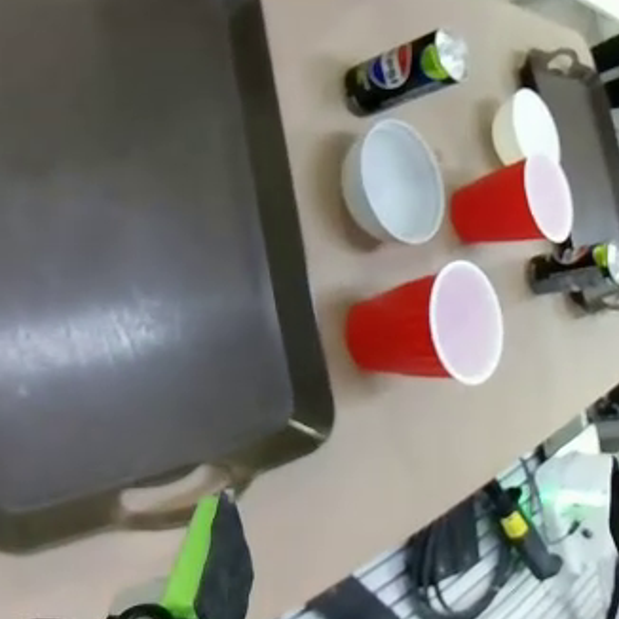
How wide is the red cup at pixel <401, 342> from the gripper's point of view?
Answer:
8.1 centimetres
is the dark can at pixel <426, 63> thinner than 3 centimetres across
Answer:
no
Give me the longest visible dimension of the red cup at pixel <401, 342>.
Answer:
12.9 centimetres
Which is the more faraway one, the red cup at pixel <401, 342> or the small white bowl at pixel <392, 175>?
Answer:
the small white bowl
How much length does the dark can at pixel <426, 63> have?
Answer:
12.1 centimetres
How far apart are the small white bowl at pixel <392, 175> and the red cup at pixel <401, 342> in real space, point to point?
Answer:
18.1 centimetres
